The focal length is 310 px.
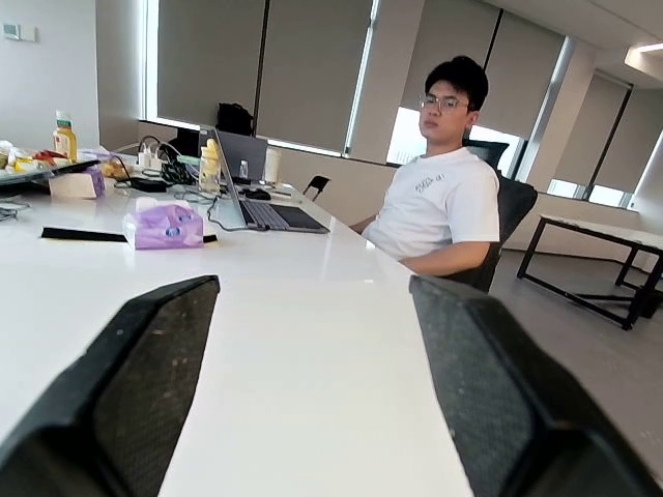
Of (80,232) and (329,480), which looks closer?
(329,480)

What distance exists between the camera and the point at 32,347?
0.285 metres

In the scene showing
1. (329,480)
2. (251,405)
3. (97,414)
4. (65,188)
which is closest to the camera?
(97,414)

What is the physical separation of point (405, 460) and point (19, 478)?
25.7 cm

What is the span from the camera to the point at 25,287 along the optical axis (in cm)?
37.3

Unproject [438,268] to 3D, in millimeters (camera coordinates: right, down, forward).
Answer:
(361, 7, 969)

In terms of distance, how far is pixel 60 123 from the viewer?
1.039m

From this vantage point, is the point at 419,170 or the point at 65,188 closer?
the point at 65,188

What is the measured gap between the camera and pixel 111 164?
107.9 centimetres

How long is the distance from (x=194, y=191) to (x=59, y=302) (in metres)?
0.834

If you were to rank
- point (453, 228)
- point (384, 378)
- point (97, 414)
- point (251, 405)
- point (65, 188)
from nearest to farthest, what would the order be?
point (97, 414)
point (251, 405)
point (384, 378)
point (65, 188)
point (453, 228)

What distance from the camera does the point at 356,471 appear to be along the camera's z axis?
229 millimetres

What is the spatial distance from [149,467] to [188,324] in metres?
0.032

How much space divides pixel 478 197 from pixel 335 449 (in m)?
0.915

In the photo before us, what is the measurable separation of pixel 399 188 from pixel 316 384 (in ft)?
3.271

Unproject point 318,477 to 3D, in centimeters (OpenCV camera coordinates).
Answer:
(-0.2, 14.7, 21.9)

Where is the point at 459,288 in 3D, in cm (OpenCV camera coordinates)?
(3.6, 0.6, 8.1)

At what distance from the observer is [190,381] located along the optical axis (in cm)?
8.4

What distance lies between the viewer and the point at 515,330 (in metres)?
0.064

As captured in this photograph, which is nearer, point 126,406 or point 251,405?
point 126,406

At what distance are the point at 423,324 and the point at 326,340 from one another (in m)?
0.297

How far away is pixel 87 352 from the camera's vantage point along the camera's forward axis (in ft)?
0.199

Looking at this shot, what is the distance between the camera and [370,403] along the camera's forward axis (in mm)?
296
